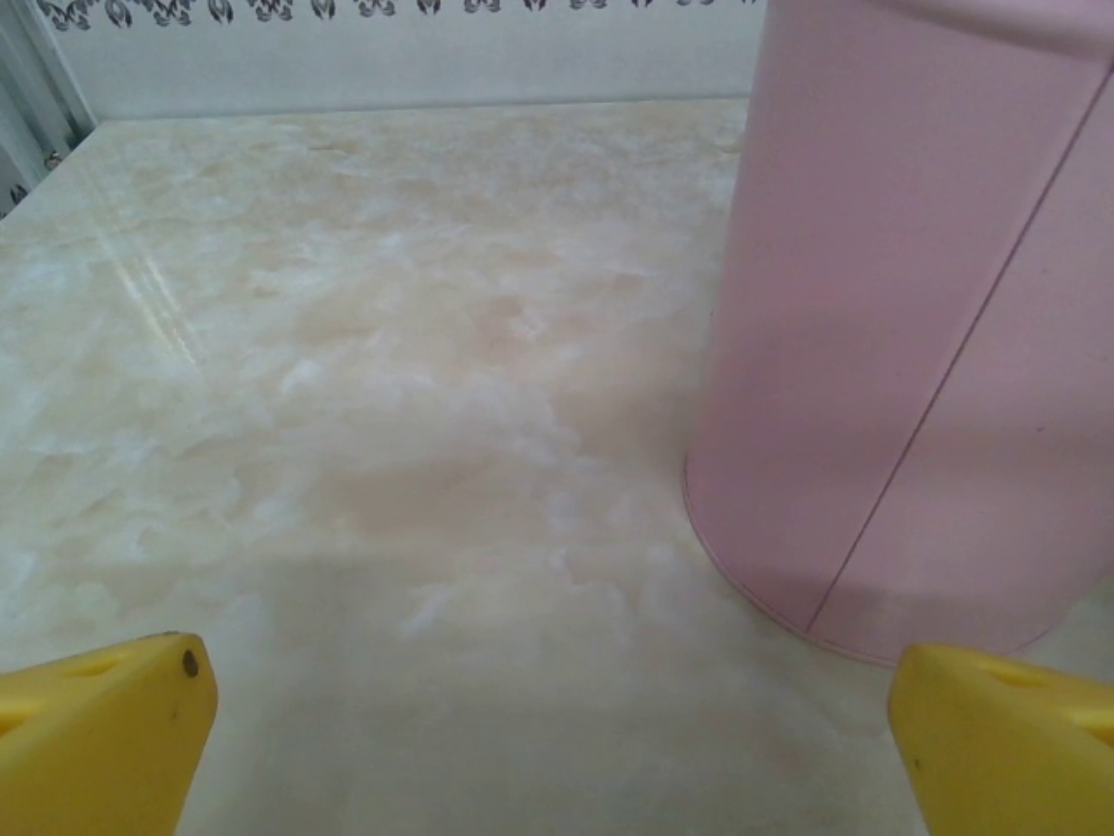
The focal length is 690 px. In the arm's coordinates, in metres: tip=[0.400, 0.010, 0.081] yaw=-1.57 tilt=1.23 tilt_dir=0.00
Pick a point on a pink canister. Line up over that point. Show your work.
Pink canister: at (905, 349)
Spot straight below the gripper: (553, 817)
Offset right in the picture ≈ 0.055 m
Offset up in the picture ≈ 0.040 m
Picture right, in the arm's axes = (cos(yaw), sin(yaw)) = (cos(-1.57), sin(-1.57)) = (0.001, -1.000)
Picture up, in the arm's axes = (-sin(yaw), cos(yaw)) = (1.000, 0.001)
Move = offset right · picture right + offset up · picture up = 0.055 · (0.001, -1.000) + 0.040 · (1.000, 0.001) = (0.040, -0.055) m
Target = tip + move = (0.400, 0.010) + (0.040, -0.055) = (0.440, -0.045) m
Distance to move = √(0.040² + (-0.055)²) = 0.068 m
Lined up to begin with (within 0.02 m)? 0.068 ≥ 0.02, so no
